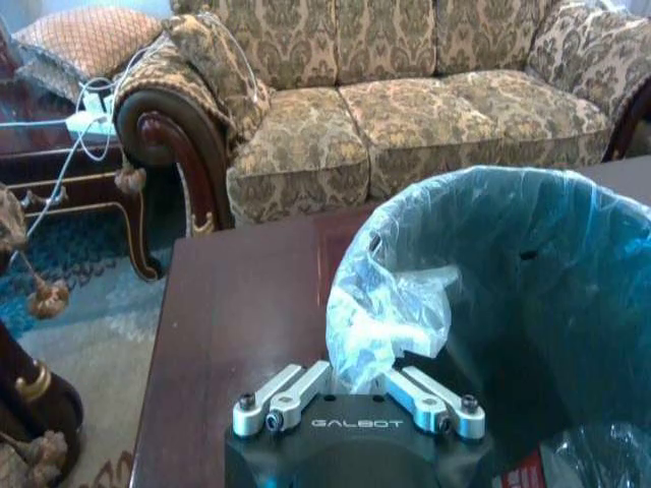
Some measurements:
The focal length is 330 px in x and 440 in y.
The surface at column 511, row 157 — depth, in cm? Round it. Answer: Approximately 132 centimetres.
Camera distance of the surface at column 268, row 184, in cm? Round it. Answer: I'd say 118 centimetres.
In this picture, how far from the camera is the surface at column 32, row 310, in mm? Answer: The surface at column 32, row 310 sits about 900 millimetres away.
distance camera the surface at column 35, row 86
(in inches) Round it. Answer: It's about 57 inches away.
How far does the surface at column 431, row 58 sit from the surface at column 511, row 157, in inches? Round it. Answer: About 24 inches, straight-line.
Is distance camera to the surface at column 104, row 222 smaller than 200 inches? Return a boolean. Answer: True
